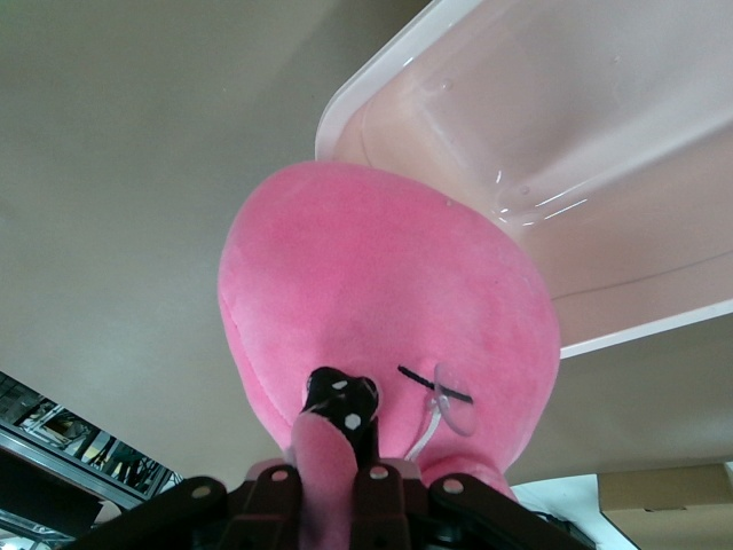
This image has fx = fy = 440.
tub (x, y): (596, 150)
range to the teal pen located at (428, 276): not in this picture
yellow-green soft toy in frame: false
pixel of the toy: (378, 288)
